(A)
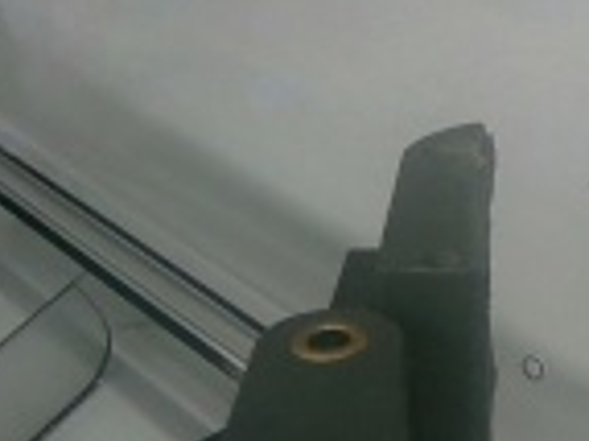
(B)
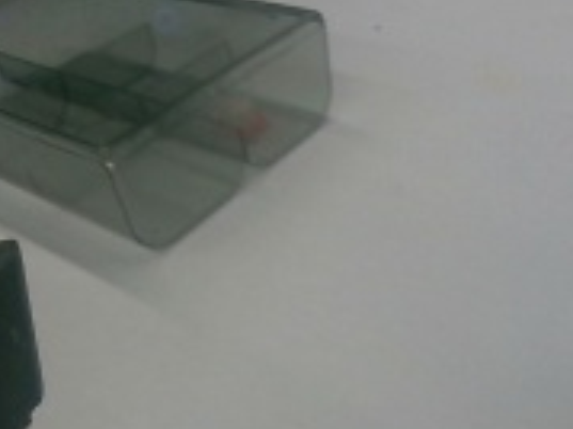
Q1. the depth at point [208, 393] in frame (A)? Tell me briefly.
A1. Roughly 19.1 cm.

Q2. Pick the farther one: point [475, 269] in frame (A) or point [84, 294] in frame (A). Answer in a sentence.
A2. That would be point [84, 294] in frame (A).

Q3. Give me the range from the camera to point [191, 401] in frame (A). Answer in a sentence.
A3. That's 19.2 cm.

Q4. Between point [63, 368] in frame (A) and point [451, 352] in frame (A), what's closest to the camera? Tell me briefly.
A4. point [451, 352] in frame (A)

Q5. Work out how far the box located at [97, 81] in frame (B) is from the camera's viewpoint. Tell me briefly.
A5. Close to 28.7 cm.

